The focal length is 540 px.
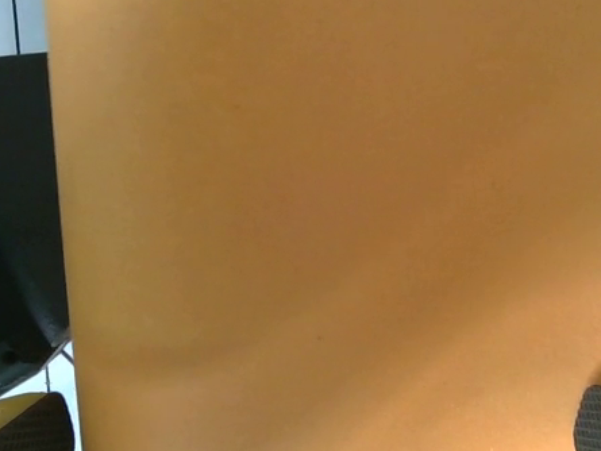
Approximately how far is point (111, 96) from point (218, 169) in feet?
0.06

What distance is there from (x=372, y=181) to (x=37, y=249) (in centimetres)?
6.6

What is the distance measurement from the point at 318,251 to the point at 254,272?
0.01 m

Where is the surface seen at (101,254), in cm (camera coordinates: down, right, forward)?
(0.5, -3.2, 8.6)

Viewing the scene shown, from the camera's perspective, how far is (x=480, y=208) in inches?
3.22

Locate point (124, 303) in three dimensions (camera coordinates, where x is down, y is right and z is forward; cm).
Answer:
(1.3, -2.9, 8.8)

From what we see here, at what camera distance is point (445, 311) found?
0.282 ft

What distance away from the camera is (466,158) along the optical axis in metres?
0.08

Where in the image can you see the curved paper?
(354, 161)

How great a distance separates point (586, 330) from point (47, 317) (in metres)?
0.10

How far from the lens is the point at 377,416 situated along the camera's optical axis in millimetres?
91

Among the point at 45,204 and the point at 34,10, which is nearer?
the point at 45,204

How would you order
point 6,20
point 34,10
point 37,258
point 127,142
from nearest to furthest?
1. point 127,142
2. point 37,258
3. point 34,10
4. point 6,20

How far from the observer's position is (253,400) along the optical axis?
87mm

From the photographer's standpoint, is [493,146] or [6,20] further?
[6,20]

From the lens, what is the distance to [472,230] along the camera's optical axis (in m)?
0.08

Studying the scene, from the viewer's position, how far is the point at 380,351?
0.285ft

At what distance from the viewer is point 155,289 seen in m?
0.09
